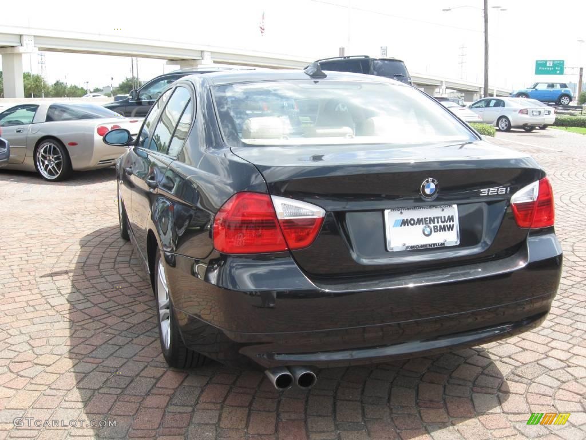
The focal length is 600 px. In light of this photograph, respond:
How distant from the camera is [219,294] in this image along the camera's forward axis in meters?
2.60

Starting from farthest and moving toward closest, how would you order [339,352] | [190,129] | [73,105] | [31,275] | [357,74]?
[73,105]
[31,275]
[357,74]
[190,129]
[339,352]

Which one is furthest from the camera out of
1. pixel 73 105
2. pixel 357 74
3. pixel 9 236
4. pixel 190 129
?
pixel 73 105

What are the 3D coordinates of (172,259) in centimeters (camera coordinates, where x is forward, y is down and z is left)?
(303, 20, 61)

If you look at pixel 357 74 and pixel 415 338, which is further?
pixel 357 74

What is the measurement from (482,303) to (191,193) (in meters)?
1.49

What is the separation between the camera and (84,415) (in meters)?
3.02

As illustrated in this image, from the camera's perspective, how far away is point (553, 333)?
13.0ft

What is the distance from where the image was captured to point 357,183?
2605 mm

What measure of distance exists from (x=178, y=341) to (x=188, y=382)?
268 mm

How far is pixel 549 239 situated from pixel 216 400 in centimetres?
190

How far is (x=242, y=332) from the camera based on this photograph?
8.49 feet

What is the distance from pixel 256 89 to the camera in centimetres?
364

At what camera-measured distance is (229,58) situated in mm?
68688

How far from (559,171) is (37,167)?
988 cm

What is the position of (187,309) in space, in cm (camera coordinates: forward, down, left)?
(289, 43, 51)

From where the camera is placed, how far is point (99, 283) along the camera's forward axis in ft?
16.6

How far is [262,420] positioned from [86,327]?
1747 mm

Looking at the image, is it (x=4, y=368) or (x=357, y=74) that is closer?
(x=4, y=368)

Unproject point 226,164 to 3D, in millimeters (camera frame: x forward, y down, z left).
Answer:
(2791, -256, 307)

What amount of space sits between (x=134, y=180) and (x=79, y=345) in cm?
126

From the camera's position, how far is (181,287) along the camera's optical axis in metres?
2.93

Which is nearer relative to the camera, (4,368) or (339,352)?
(339,352)
